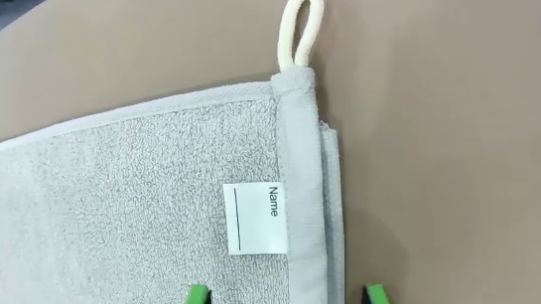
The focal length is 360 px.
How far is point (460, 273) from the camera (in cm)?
13.6
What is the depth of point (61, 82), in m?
0.18
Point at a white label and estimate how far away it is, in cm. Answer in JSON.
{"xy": [256, 205], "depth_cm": 15.6}
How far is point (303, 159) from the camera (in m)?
0.14
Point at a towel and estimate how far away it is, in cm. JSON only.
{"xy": [92, 218], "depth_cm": 19.4}
